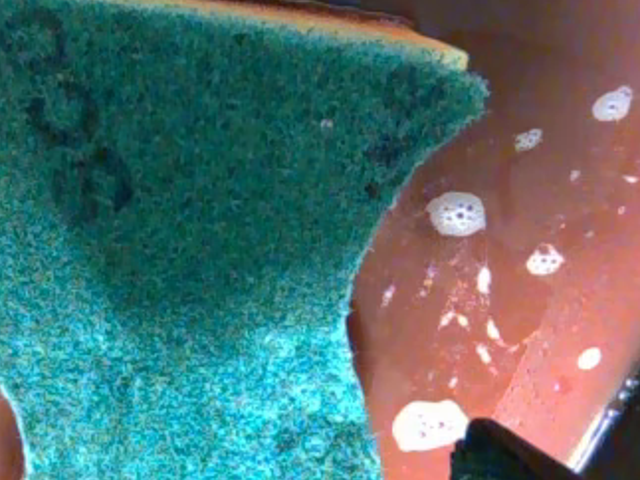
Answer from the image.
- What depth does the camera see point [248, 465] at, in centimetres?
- 10.2 centimetres.
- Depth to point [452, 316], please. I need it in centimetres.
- 13.4 centimetres.
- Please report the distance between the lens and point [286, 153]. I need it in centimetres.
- 8.0 centimetres.
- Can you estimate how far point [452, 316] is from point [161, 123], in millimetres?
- 79 millimetres.
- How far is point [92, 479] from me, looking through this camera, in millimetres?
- 97 millimetres.
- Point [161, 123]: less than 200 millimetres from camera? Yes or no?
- Yes.
